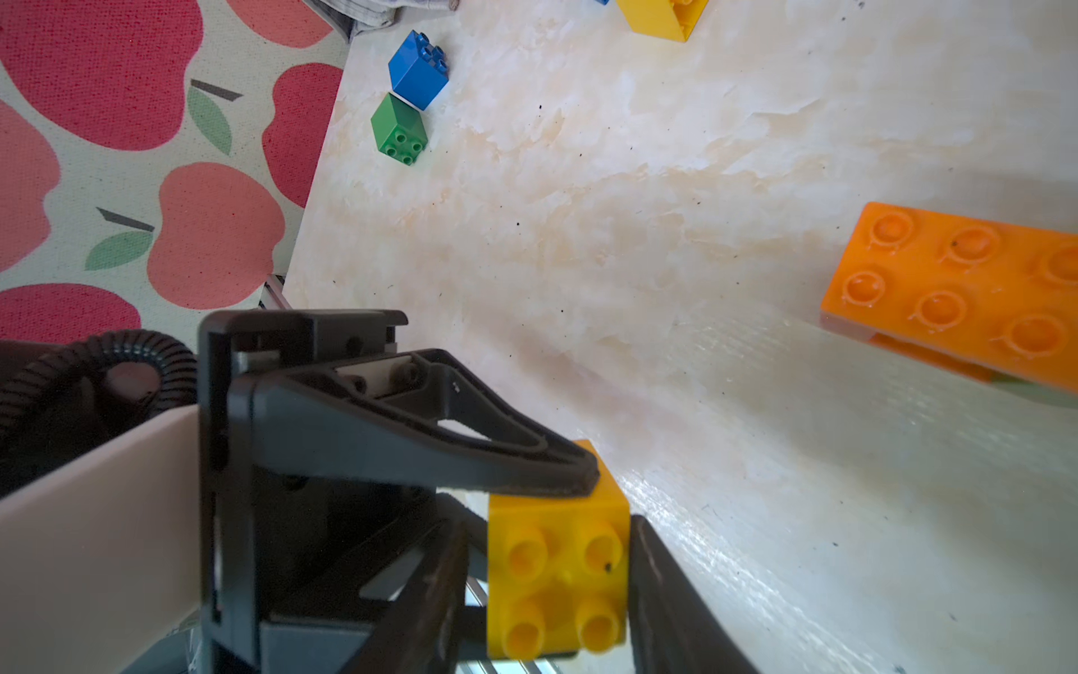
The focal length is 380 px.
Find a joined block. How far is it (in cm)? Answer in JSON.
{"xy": [556, 541], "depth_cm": 8.2}
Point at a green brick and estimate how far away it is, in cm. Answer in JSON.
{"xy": [398, 122], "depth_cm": 32.4}
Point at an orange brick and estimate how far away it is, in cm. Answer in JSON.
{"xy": [956, 286], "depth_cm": 9.8}
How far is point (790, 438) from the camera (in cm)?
16.2
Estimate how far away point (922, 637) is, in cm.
13.4
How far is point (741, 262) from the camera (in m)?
0.18
